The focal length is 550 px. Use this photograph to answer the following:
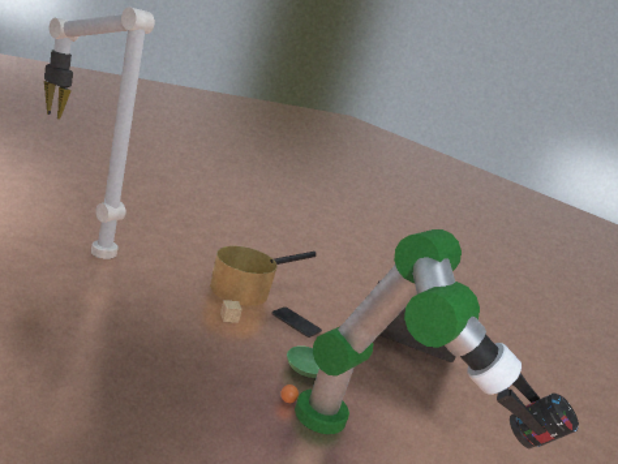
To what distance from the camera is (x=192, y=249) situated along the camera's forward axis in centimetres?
199.4

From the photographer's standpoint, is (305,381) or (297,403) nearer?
(297,403)

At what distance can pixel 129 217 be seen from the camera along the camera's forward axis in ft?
6.947

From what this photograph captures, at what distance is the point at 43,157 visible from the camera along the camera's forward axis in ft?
8.198

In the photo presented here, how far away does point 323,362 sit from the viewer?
1.216 metres

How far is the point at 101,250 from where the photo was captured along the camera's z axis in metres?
1.723

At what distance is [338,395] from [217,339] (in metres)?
0.407

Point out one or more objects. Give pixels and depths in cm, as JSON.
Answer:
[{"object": "pot", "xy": [247, 283], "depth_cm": 168.0}, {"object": "bowl", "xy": [303, 361], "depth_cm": 149.9}, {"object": "phone", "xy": [296, 322], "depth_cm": 168.4}, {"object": "jar", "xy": [549, 419], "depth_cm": 95.9}]

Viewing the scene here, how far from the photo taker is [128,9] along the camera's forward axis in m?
1.510

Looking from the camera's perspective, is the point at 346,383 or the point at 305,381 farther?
the point at 305,381

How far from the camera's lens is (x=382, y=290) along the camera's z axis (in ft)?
3.699

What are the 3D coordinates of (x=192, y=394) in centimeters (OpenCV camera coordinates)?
(-26.8, 37.3, 125.1)

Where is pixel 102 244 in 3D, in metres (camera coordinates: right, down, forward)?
(-0.662, 0.040, 1.734)

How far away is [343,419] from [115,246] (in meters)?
0.946

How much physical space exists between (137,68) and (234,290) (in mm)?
716

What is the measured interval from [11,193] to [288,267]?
1076 millimetres

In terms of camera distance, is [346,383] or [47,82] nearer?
[346,383]

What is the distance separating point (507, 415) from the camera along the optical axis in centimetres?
154.3
